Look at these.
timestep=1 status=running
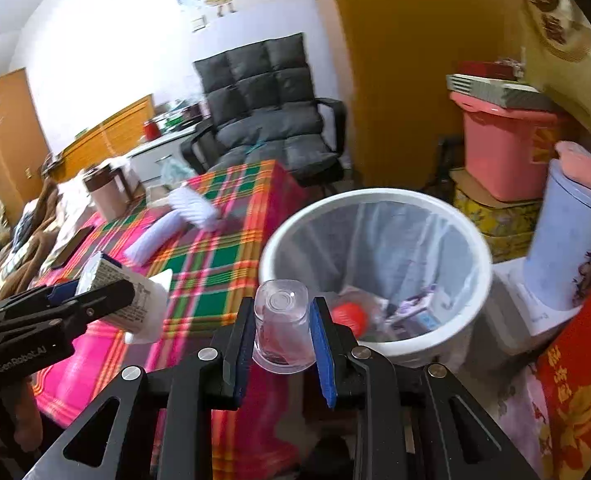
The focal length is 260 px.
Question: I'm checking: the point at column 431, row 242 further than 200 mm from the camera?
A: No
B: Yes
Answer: B

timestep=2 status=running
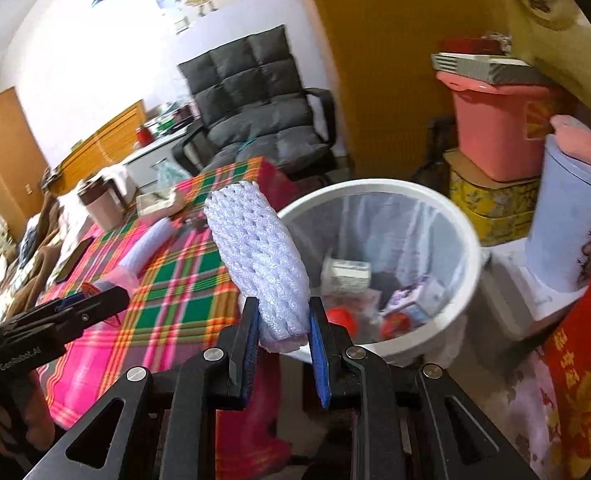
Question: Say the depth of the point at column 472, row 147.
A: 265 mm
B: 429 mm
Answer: B

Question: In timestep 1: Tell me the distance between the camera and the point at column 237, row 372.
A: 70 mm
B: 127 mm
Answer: A

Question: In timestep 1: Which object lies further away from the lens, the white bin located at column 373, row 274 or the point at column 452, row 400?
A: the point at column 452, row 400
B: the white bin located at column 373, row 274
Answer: B

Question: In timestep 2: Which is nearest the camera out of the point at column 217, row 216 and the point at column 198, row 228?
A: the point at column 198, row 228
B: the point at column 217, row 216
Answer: B

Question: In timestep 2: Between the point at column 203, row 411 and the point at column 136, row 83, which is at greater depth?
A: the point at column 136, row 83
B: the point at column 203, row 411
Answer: A

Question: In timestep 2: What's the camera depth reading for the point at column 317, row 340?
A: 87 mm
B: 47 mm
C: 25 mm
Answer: A

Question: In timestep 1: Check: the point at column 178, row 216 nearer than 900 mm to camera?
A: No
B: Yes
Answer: B

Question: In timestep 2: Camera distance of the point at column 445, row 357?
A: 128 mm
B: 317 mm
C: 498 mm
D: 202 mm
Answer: D

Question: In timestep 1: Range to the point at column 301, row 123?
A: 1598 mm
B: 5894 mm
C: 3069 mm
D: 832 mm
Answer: D

